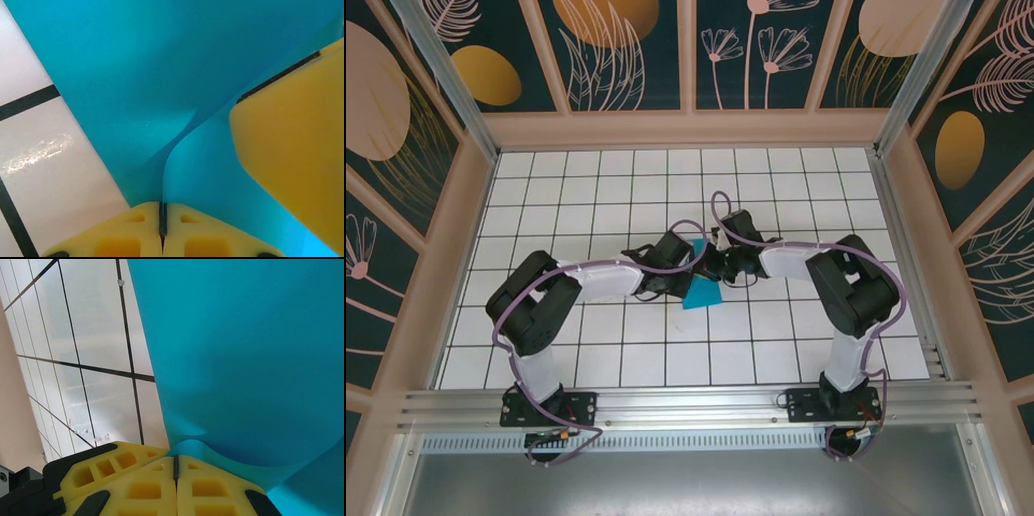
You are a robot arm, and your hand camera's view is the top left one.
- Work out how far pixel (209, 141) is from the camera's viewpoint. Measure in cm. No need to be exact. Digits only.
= 10
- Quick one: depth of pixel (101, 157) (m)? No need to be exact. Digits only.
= 0.09
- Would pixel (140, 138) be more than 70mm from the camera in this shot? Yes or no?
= yes
